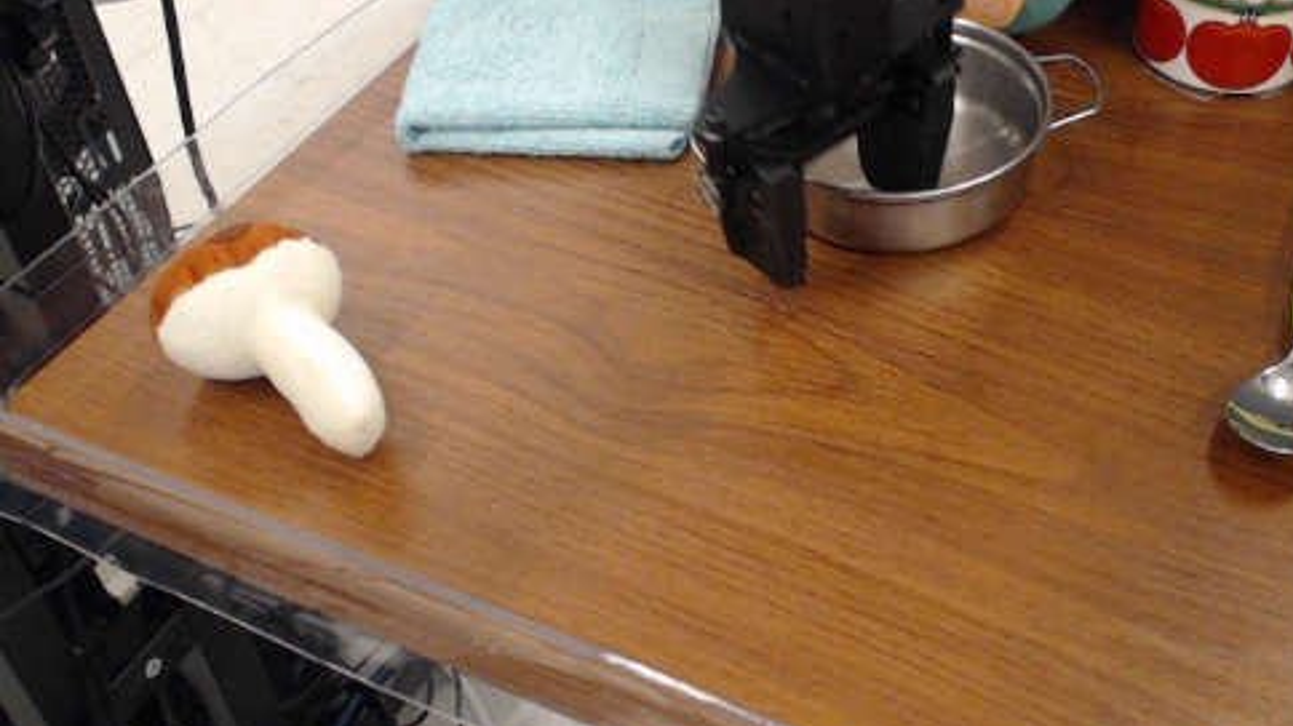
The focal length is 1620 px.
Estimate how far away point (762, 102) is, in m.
0.45
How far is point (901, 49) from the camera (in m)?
0.47
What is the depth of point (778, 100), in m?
0.45
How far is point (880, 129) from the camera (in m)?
0.52
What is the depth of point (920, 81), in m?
0.49
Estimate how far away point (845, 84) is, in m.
0.46
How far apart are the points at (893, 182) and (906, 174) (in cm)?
0.9
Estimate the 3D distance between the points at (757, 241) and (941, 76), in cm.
7.4
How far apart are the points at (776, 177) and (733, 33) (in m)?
0.05
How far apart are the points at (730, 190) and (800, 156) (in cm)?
2.7
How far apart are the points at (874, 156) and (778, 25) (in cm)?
8.1
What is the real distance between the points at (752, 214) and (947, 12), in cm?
8.6
